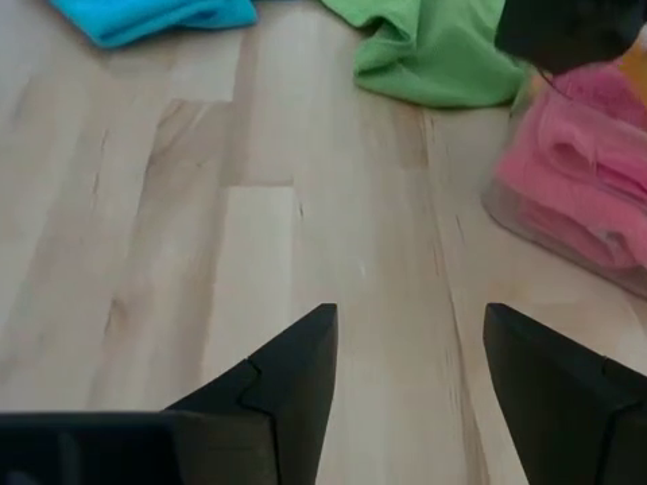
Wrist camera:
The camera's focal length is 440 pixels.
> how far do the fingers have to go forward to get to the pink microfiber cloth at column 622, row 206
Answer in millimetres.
143 millimetres
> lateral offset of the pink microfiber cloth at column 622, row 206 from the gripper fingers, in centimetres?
12.9 centimetres to the right
